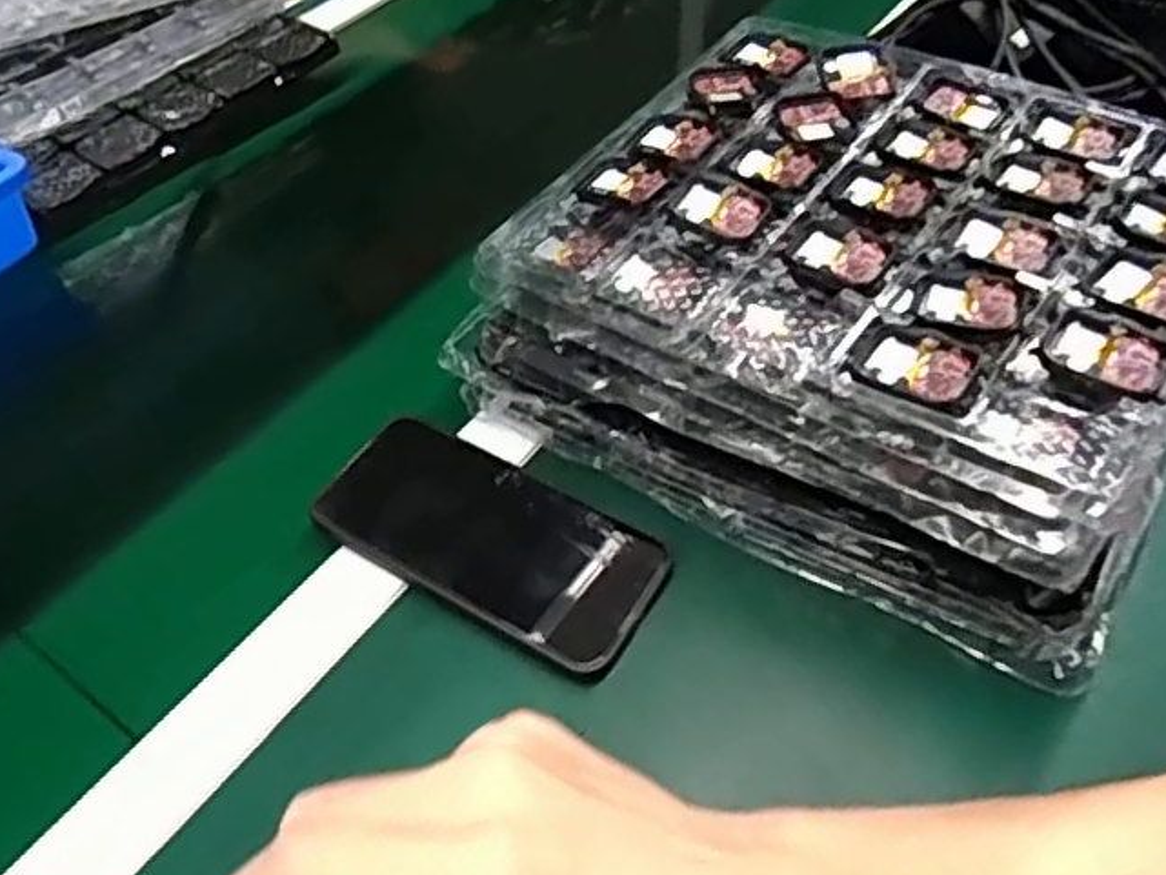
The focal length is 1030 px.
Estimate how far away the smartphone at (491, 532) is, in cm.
47.4
